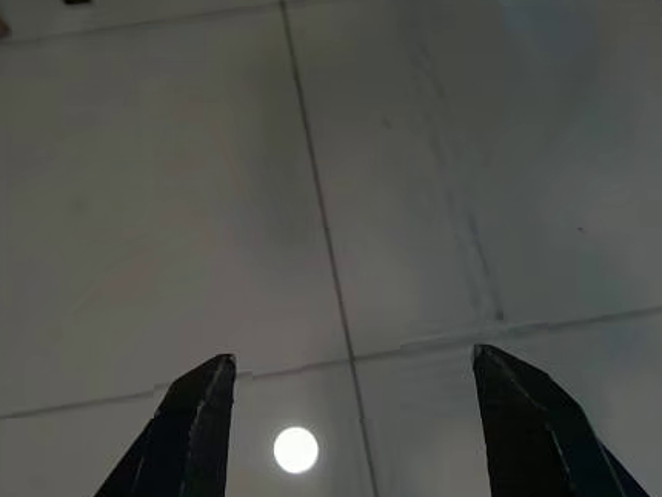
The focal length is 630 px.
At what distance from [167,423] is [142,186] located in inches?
30.42

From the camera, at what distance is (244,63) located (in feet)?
2.92

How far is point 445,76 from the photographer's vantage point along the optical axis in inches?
34.43

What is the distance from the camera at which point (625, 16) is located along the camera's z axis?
2.991ft

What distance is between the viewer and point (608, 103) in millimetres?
855

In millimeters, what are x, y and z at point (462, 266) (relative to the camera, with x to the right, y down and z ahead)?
(158, 23, 763)

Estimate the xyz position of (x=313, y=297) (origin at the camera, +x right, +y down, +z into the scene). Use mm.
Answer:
(-22, 59, 750)

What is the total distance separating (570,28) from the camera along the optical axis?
90.4 cm

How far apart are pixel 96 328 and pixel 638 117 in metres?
0.74

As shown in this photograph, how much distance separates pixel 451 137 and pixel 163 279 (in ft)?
1.35

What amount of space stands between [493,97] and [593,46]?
164mm

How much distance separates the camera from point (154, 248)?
0.79m

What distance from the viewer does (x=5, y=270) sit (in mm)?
788

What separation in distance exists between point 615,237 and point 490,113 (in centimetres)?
22.5

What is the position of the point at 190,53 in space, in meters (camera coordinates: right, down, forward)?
(-0.199, -0.275, 0.898)

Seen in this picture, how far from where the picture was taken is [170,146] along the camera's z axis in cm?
83.8

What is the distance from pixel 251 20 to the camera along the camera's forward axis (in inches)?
36.25

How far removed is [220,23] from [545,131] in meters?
0.48
